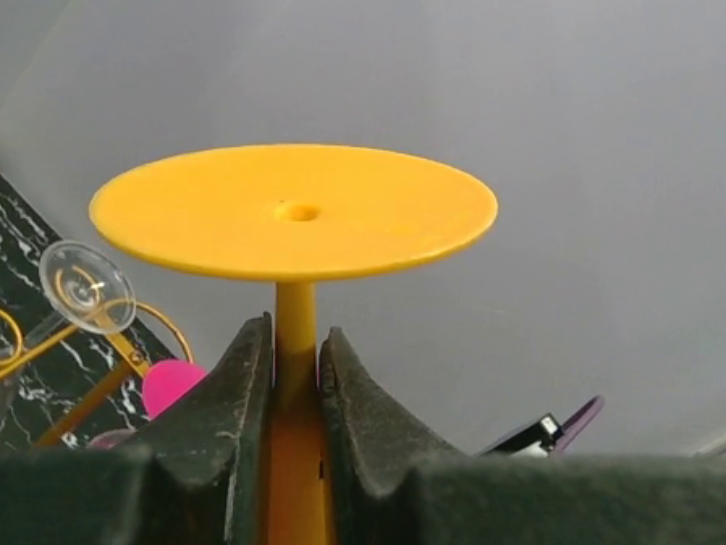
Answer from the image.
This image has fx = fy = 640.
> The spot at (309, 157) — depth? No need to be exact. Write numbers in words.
fourteen centimetres
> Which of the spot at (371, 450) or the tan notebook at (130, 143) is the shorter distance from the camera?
not found
